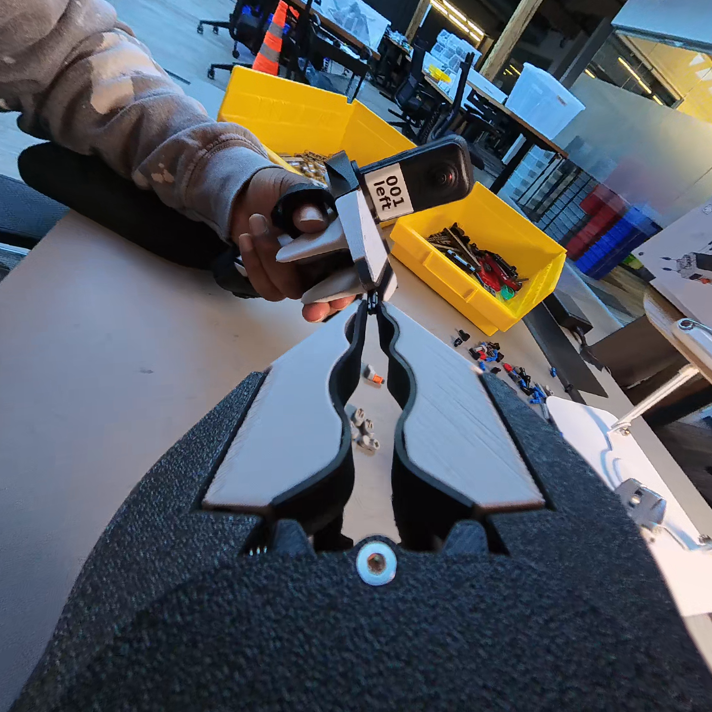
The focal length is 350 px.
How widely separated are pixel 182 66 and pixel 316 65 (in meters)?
0.978

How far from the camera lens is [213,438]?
0.080 metres

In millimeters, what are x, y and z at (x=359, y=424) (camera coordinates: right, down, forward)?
(3, 52, 271)

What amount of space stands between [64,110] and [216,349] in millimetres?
218

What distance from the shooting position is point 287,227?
212 millimetres

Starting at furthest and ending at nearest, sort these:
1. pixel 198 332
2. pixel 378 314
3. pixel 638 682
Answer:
pixel 198 332 > pixel 378 314 > pixel 638 682

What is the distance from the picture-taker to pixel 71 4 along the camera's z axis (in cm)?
24.5

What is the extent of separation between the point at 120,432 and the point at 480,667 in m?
0.212

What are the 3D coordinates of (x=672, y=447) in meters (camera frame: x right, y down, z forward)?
(2.109, 0.606, 2.203)

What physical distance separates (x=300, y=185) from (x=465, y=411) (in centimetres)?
17.7

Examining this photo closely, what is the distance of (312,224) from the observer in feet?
0.640

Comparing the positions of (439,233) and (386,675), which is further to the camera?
(439,233)

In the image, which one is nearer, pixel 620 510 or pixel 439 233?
pixel 620 510

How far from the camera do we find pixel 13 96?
0.268 meters

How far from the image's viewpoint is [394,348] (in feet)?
0.349

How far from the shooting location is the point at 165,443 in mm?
206

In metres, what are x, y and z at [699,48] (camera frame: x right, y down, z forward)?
(3.660, -3.278, 3.329)

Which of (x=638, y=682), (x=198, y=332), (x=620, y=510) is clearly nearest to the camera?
(x=638, y=682)

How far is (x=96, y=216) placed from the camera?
0.284 metres

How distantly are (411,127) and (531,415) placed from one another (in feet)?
17.130

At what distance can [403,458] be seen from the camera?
0.073 metres

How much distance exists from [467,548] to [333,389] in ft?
0.158

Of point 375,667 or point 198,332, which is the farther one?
point 198,332
